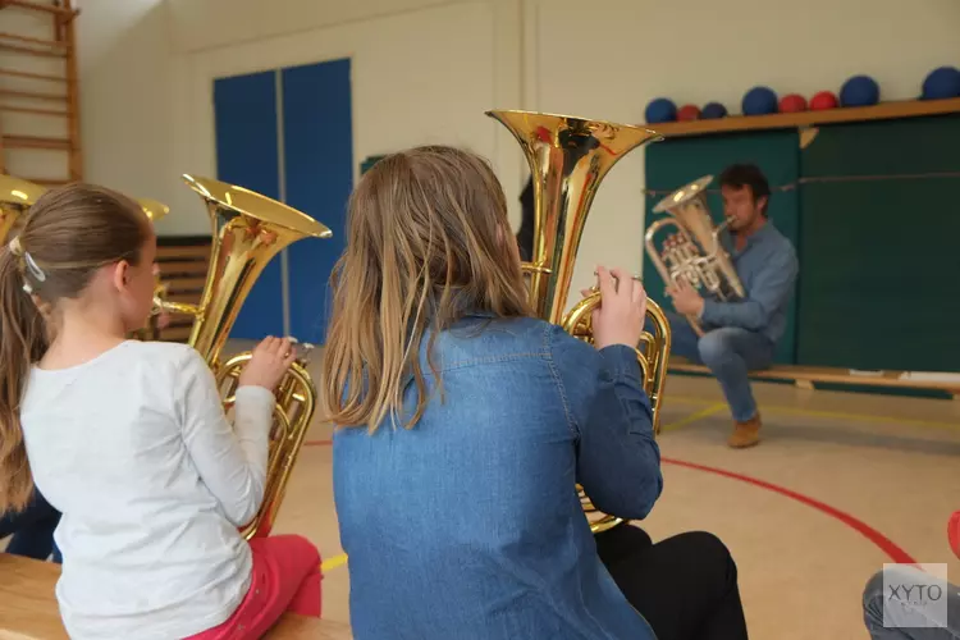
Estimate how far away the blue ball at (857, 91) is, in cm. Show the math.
Edge pixels: (839, 92), (880, 92)
Physical size ≈ 25.3 cm
Size in the image = 880 − 839 = 41 px
Focal length ≈ 820 px
Depth = focal length × physical size / size in the image = 820 × 25.3 / 41 = 506.0 cm
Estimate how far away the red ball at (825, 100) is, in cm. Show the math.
Edge pixels: (808, 103), (837, 98)
Physical size ≈ 18.5 cm
Size in the image = √((837 − 808)² + (103 − 98)²) = 29 px
Depth = focal length × physical size / size in the image = 820 × 18.5 / 29 = 523.1 cm
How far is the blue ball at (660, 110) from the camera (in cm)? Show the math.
Edge pixels: (644, 110), (677, 110)
Physical size ≈ 23.5 cm
Size in the image = 677 − 644 = 33 px
Depth = focal length × physical size / size in the image = 820 × 23.5 / 33 = 583.9 cm
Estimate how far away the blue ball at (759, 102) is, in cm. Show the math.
Edge pixels: (741, 101), (777, 101)
Physical size ≈ 24.1 cm
Size in the image = 777 − 741 = 36 px
Depth = focal length × physical size / size in the image = 820 × 24.1 / 36 = 548.9 cm
